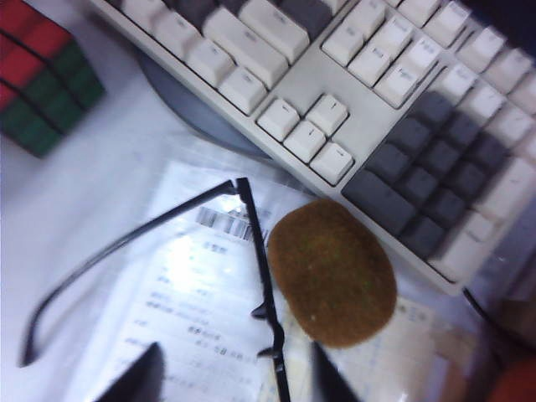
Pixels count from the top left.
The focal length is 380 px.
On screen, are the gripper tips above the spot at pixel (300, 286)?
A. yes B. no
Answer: B. no
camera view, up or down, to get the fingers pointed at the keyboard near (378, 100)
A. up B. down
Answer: A. up
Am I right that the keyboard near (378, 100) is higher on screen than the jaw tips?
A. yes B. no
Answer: A. yes
